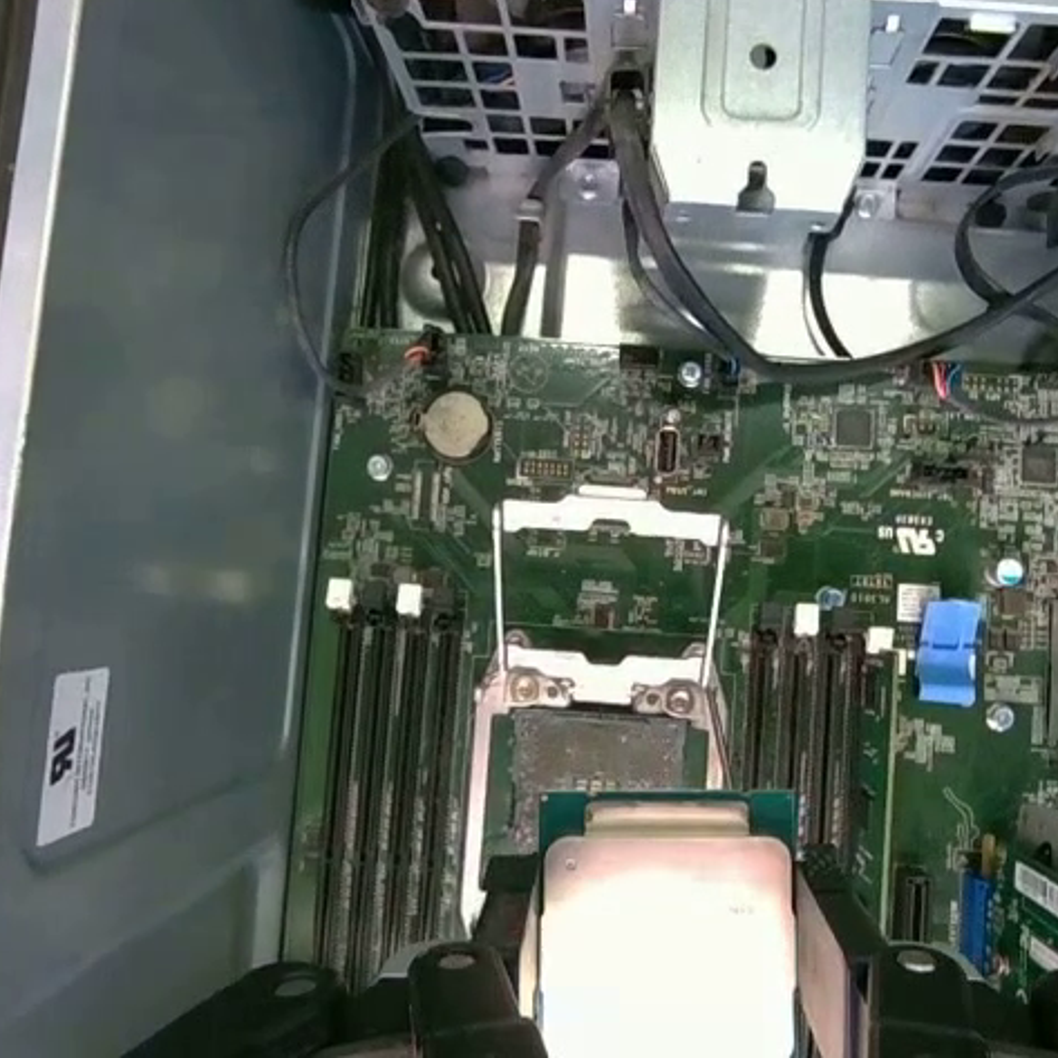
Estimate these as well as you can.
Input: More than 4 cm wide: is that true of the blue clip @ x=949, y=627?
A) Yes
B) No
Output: B)
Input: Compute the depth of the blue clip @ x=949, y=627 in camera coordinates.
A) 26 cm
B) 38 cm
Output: A)
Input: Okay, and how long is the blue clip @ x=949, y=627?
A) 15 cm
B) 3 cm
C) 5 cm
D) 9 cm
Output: B)
